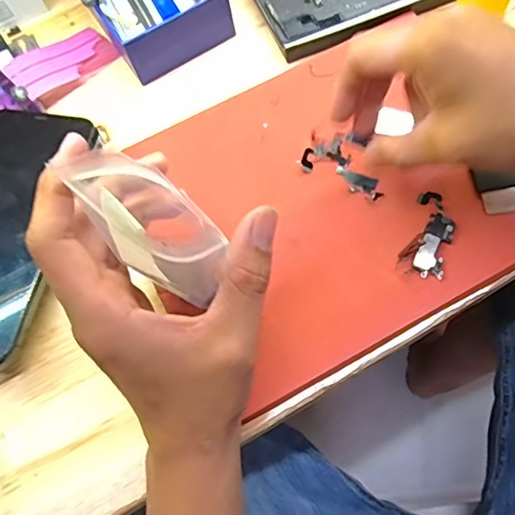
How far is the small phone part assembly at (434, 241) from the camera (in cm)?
32.2
